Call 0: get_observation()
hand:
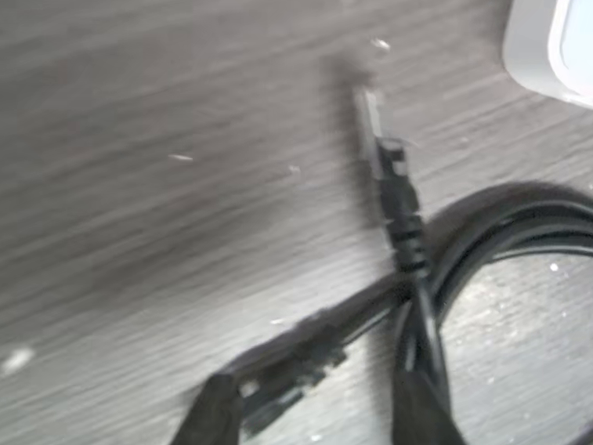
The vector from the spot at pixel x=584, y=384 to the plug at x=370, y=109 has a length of 107 millimeters.
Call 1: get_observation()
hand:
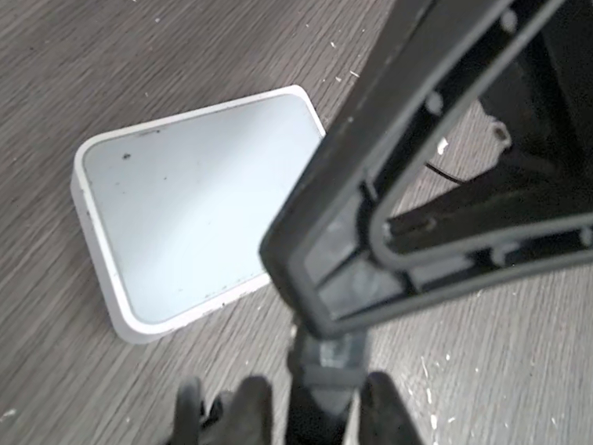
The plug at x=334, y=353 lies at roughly 85 millimeters from the camera.
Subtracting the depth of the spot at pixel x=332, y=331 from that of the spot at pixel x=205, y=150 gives 128 millimeters.
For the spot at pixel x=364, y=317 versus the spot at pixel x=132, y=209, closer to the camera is the spot at pixel x=364, y=317.
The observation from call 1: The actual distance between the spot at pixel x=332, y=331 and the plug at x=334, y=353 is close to 6 millimeters.
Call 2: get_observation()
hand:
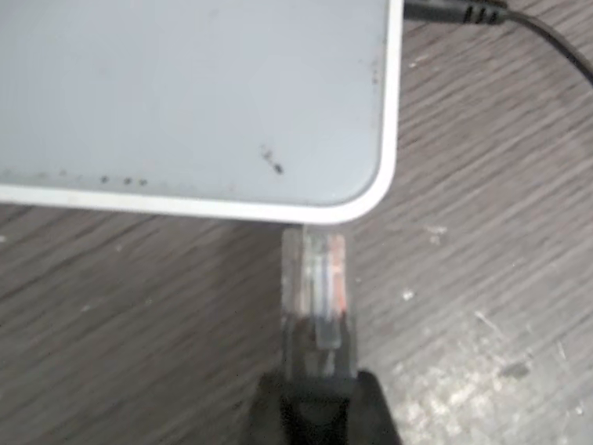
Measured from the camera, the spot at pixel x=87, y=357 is 103 millimeters away.
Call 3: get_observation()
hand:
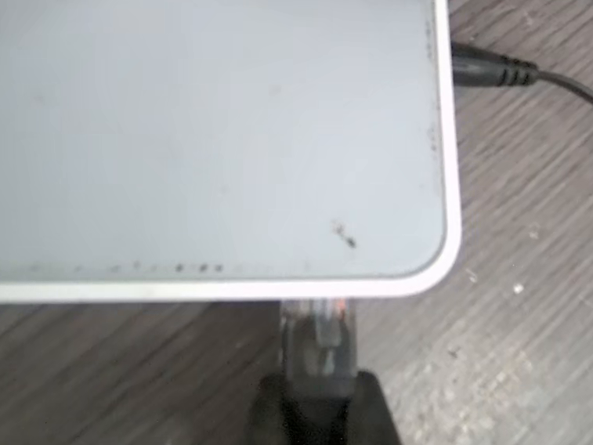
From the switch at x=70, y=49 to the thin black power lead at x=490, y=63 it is 88 millimeters.
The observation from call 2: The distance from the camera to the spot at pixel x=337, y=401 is 89 millimeters.
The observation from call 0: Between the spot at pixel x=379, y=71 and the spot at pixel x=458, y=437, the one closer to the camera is the spot at pixel x=458, y=437.
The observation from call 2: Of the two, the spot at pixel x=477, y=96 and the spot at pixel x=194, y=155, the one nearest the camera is the spot at pixel x=194, y=155.
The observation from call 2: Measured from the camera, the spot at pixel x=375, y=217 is 108 millimeters away.
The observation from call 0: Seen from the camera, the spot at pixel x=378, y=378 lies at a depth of 162 millimeters.
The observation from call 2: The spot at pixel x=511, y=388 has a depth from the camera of 115 millimeters.
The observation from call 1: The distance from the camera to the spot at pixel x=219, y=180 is 208 millimeters.
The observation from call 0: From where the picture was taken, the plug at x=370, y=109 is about 144 millimeters away.
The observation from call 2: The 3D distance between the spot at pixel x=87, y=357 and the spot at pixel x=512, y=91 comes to 98 millimeters.
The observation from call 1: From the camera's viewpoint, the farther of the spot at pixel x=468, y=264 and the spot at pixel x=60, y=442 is the spot at pixel x=60, y=442.
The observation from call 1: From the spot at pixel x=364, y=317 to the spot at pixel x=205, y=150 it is 141 millimeters.
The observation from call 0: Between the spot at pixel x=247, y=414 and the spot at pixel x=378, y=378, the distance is 38 millimeters.
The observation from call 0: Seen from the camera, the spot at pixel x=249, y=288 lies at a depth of 150 millimeters.
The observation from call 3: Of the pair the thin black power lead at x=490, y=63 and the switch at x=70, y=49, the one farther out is the thin black power lead.
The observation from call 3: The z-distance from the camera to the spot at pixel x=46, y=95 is 83 millimeters.
